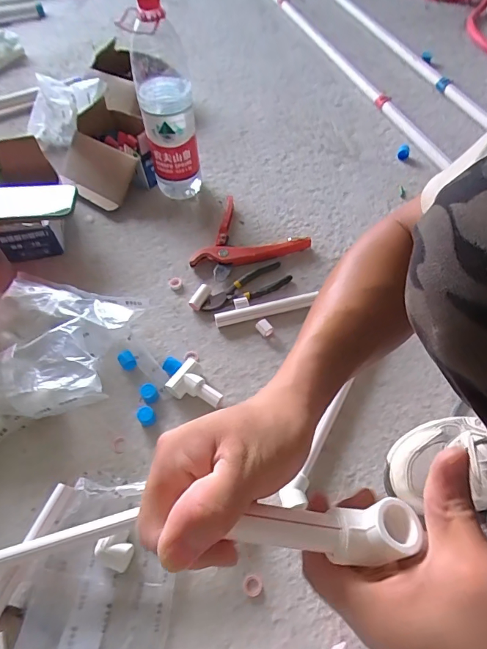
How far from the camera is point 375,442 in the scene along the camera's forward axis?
0.55 meters

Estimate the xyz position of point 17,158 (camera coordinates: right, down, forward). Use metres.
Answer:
(-0.419, -0.309, 0.779)

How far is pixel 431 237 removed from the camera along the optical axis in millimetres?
192

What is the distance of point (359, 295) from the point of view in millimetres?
322

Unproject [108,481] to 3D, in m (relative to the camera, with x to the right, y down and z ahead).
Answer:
(-0.172, 0.200, 0.521)

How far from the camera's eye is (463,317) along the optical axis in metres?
0.18

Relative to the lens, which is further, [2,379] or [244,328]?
[244,328]

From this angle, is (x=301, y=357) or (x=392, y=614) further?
(x=301, y=357)

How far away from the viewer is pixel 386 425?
0.56 meters

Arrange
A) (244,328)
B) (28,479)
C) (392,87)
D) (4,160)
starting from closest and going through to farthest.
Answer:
(28,479) < (244,328) < (4,160) < (392,87)

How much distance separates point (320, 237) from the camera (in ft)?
2.47

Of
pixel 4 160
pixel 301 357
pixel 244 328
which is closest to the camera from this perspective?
pixel 301 357

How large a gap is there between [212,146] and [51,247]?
41.0 cm

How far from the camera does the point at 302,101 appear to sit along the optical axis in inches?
41.45

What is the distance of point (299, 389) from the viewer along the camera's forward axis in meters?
0.27

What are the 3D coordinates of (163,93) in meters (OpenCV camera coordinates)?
(-0.131, -0.378, 0.684)

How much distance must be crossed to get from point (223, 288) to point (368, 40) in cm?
89.7

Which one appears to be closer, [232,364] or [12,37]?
[232,364]

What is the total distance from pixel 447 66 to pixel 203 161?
76.8 cm

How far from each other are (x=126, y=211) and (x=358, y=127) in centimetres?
57.4

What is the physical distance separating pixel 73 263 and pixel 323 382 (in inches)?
22.88

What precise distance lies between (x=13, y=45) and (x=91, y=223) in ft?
2.43

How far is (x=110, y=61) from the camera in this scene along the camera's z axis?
43.42 inches
